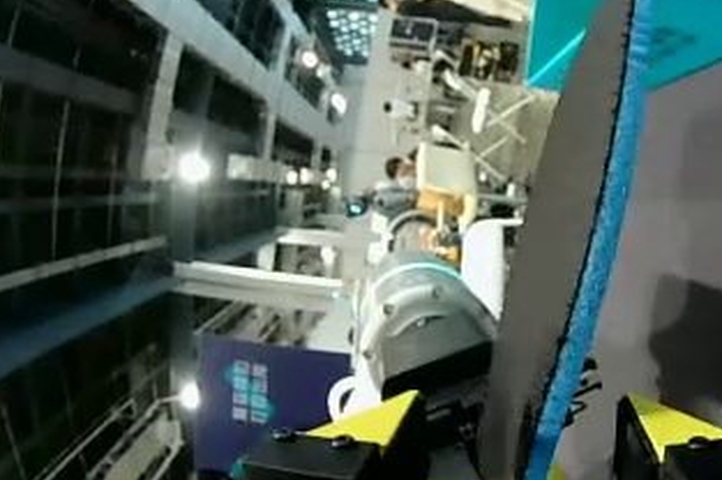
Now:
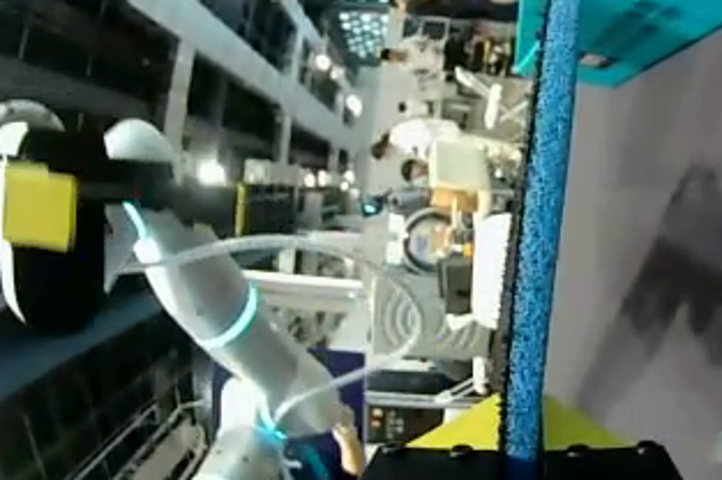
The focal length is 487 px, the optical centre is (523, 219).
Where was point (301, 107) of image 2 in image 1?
[285, 103]
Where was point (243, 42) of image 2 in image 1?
[231, 36]
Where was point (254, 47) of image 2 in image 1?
[242, 41]
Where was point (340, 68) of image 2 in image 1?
[326, 65]
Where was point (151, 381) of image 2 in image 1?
[128, 376]
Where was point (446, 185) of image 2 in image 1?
[433, 188]
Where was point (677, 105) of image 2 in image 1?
[684, 126]
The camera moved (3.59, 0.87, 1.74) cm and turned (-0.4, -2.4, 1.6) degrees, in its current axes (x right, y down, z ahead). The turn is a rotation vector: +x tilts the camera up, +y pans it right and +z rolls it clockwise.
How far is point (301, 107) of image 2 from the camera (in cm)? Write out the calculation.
Match in image 1: (285, 103)
Lens distortion: too large to triangulate
Depth ≈ 752.9 cm
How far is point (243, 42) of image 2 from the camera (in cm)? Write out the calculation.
Match in image 1: (231, 36)
Lens distortion: too large to triangulate
Depth ≈ 640.4 cm
